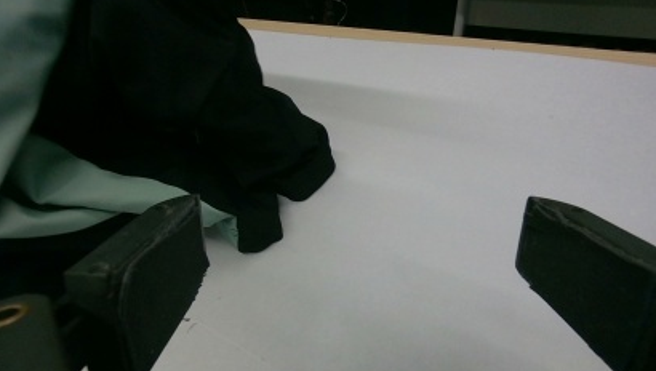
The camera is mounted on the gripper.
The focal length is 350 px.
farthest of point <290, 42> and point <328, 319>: Point <290, 42>.
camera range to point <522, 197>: 8.4 inches.
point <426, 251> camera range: 7.5 inches.
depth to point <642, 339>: 2.4 inches.
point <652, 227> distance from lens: 7.4 inches.
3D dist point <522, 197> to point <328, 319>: 5.5 inches.
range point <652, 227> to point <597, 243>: 6.7 inches.
